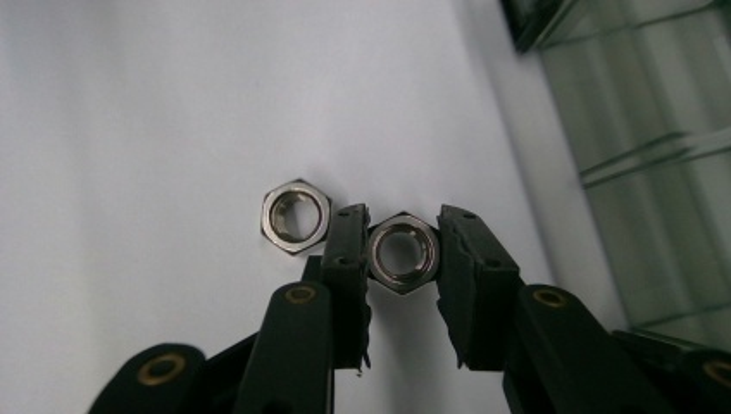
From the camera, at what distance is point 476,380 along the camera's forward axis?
113mm

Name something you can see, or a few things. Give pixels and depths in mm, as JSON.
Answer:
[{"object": "steel hex nut", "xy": [402, 252], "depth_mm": 120}]

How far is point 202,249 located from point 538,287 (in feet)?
0.327

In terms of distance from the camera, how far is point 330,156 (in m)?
0.125

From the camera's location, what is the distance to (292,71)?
5.09 inches

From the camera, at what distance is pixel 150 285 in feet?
0.393

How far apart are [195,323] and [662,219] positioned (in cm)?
15.2

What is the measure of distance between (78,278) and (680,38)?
217 mm

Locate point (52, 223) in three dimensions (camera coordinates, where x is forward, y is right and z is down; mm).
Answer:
(124, -104, 6)

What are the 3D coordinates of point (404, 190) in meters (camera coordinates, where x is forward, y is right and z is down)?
(0.122, 0.013, -0.005)

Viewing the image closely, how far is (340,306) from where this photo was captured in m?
0.070

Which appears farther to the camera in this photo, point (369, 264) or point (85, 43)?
point (85, 43)

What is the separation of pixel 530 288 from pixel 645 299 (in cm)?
7.3

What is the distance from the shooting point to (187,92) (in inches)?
5.08

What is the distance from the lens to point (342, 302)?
0.070m

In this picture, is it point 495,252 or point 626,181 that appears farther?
point 626,181

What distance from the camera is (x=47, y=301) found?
12.0cm
